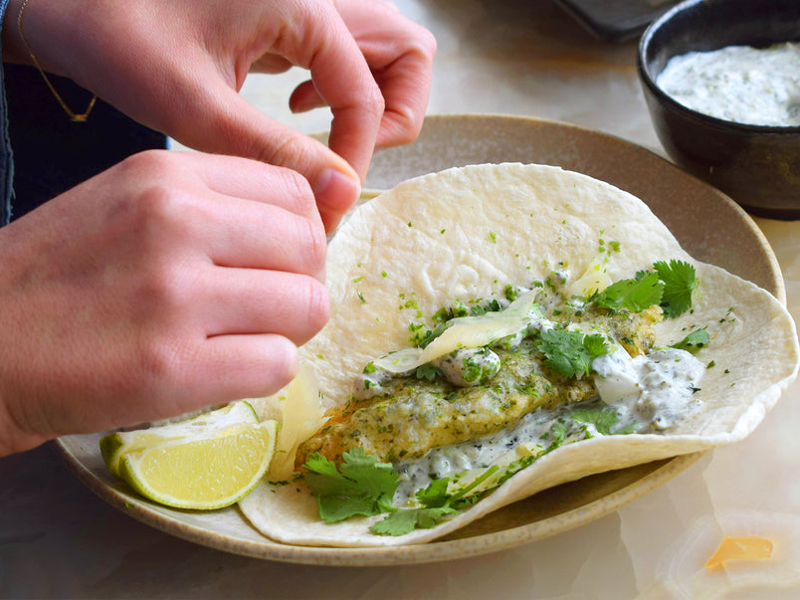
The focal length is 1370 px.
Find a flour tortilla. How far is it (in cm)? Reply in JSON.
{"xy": [522, 251], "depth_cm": 49.8}
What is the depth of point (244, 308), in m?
0.371
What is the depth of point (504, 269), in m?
0.495
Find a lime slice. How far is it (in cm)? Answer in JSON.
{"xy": [202, 466], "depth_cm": 42.0}
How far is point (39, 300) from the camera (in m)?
0.364
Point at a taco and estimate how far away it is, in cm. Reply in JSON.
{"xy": [510, 354], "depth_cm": 45.5}
